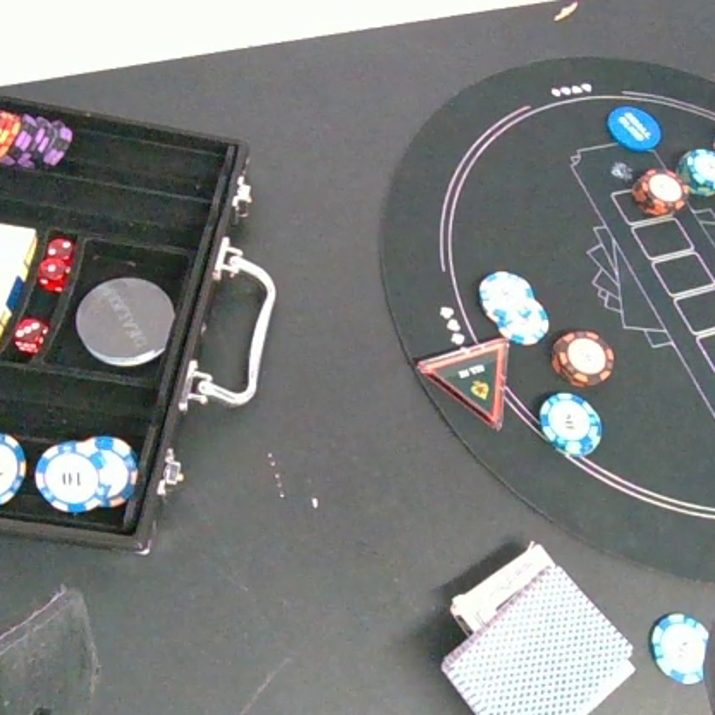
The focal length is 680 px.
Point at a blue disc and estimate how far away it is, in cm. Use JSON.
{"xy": [631, 124], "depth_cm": 59.3}
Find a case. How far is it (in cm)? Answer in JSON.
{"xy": [150, 200], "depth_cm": 46.3}
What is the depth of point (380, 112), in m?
0.561
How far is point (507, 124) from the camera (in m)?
0.576
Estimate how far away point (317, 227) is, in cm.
50.4
